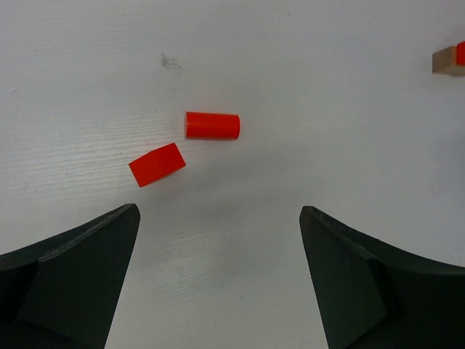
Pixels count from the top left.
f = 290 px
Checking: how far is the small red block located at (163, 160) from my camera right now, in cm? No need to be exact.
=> 25 cm
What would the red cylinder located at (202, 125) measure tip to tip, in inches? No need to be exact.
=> 2 in
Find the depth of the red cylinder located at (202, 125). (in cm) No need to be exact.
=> 26 cm
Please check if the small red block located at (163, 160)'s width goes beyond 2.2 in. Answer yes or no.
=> No
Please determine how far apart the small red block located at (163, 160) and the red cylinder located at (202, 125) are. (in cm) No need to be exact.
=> 5 cm
